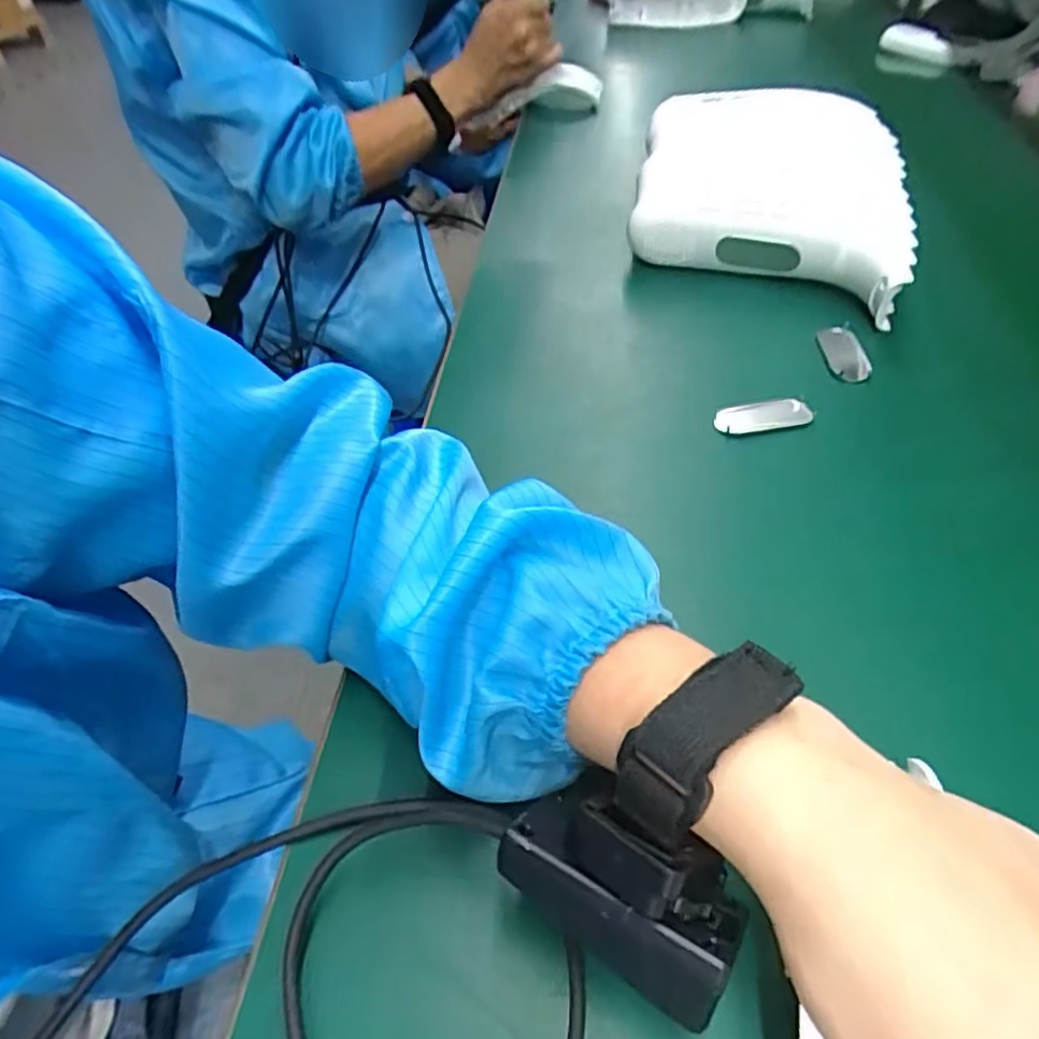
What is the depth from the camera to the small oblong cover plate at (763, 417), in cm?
41.4
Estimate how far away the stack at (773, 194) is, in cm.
56.7
